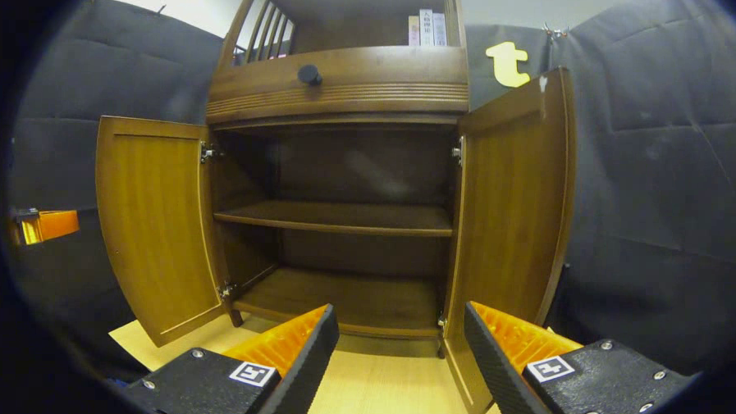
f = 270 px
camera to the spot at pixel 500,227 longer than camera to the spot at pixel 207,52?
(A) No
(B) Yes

(A) No

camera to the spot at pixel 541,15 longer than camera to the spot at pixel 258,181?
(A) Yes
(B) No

(A) Yes

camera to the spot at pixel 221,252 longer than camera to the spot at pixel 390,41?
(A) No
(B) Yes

(A) No

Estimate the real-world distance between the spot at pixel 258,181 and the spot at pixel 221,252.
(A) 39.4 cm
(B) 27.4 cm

(B) 27.4 cm

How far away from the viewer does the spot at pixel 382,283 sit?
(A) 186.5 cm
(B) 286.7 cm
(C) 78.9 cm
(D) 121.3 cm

(C) 78.9 cm

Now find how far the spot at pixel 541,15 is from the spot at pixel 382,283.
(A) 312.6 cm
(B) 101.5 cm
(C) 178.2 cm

(C) 178.2 cm

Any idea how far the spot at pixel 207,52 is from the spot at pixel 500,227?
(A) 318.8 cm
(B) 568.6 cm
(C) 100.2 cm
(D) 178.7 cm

(D) 178.7 cm

